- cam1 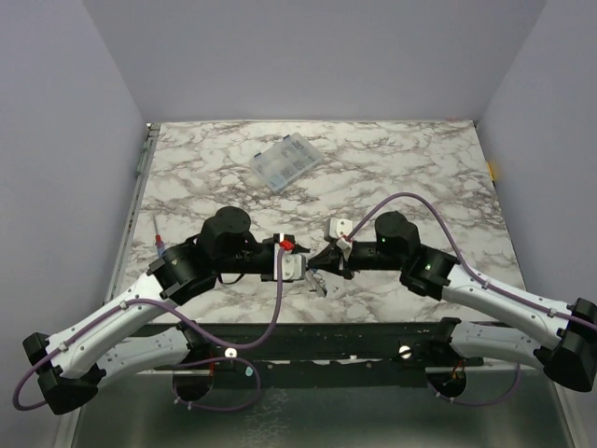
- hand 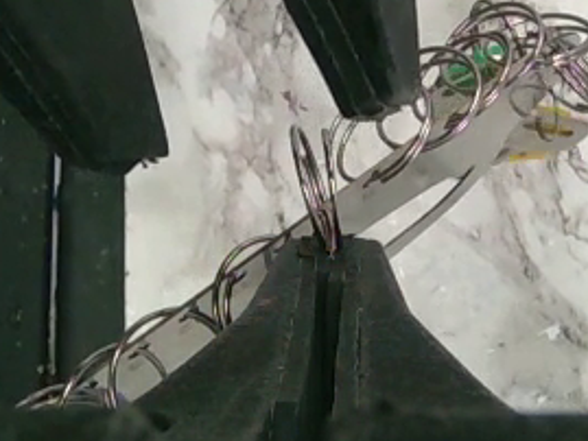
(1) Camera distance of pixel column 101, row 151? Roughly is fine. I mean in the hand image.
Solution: 10 cm
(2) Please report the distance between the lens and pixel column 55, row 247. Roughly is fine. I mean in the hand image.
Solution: 37 cm
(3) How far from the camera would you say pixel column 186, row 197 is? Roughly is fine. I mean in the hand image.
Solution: 38 cm
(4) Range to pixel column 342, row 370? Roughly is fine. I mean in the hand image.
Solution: 9 cm
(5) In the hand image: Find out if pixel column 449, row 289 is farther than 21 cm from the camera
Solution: yes
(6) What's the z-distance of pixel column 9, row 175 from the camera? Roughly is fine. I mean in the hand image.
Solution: 38 cm
